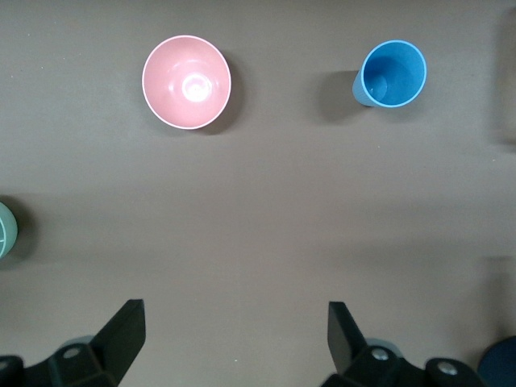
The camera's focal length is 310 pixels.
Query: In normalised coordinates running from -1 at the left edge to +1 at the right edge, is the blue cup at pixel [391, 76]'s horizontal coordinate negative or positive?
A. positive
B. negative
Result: A
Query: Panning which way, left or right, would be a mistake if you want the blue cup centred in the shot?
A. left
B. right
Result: A
